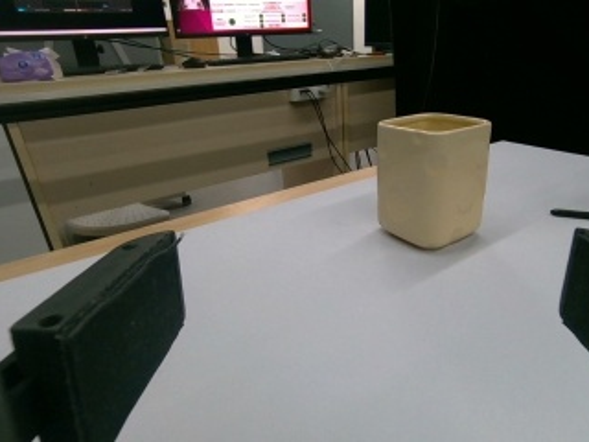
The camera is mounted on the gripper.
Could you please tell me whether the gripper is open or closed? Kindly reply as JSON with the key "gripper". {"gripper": "open"}
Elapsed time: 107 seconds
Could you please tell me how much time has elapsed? 107 seconds
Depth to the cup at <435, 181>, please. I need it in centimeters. About 32.5 centimetres.
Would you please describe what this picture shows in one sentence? A cream-coloured, square-sided container stands on a pale tabletop between two dark gripper fingers, with a desk and computer monitors in the background.
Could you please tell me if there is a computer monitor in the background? Yes, there is.
